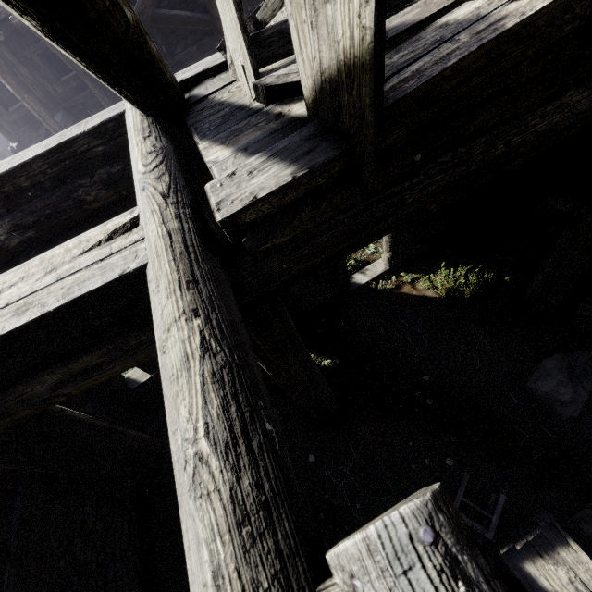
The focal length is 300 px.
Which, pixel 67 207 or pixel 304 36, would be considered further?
pixel 67 207

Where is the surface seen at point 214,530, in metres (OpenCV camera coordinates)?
(-0.23, 0.66, 0.83)

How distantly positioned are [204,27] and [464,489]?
47.7 feet

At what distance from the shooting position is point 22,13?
3.95 feet

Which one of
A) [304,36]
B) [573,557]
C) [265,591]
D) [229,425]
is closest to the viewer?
[265,591]

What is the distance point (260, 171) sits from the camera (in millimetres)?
1724

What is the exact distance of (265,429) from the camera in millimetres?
1043

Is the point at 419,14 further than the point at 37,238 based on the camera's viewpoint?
No

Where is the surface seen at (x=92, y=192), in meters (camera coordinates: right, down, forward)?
(-2.39, -1.21, 3.47)

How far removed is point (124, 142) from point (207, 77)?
1161 millimetres

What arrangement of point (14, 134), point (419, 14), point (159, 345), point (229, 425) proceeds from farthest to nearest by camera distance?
1. point (14, 134)
2. point (419, 14)
3. point (159, 345)
4. point (229, 425)

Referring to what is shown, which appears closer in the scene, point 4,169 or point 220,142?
point 220,142

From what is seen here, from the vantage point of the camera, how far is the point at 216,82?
300 cm

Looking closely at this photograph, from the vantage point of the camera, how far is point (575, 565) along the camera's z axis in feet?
13.0

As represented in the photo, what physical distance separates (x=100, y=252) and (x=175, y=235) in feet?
1.78

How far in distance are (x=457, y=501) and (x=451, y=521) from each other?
4937 mm

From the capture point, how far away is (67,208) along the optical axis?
3.51m

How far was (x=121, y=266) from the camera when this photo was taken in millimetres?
1661

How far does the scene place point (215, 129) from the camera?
248 centimetres

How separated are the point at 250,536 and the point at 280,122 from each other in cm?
241

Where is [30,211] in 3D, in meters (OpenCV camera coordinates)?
(-3.07, -0.98, 3.41)

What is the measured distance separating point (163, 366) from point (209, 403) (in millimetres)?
324

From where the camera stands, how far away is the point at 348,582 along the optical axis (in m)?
0.74
